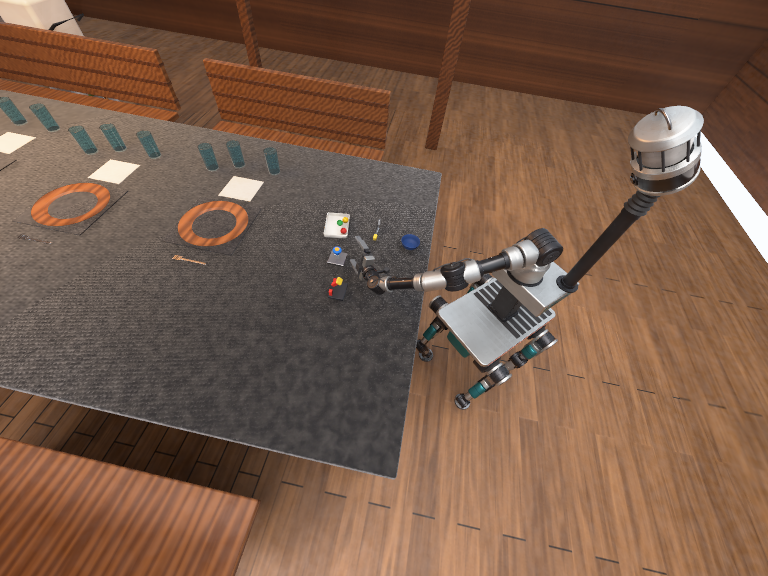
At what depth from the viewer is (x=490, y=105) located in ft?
15.19

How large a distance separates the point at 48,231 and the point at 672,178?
8.632ft

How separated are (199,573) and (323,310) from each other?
104.6 centimetres

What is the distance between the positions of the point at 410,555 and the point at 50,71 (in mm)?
4638

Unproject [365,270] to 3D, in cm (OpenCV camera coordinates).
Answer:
(-8.4, -7.9, 145.8)

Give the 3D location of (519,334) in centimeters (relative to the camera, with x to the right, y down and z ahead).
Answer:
(67.6, 23.2, 161.2)

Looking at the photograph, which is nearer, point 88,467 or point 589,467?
point 88,467

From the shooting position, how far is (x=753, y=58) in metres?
4.13

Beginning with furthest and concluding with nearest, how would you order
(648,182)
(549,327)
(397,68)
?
(397,68) > (549,327) > (648,182)

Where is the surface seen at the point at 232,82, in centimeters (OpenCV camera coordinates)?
(-122.9, -166.7, 262.0)

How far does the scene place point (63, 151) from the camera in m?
2.06

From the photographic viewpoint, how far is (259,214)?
73.55 inches

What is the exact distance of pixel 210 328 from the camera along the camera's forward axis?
1.42 metres

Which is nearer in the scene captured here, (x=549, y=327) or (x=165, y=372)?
(x=165, y=372)

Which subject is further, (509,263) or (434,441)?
(434,441)

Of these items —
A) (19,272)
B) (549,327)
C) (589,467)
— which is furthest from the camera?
(549,327)

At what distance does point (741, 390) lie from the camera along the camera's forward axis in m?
2.29

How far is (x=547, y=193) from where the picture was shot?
11.453 feet

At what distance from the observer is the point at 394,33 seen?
4.70 m

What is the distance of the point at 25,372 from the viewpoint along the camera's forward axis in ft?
4.10

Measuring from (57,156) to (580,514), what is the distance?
375.0 centimetres

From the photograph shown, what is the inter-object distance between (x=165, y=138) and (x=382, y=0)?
12.929 ft

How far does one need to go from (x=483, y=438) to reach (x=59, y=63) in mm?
4495
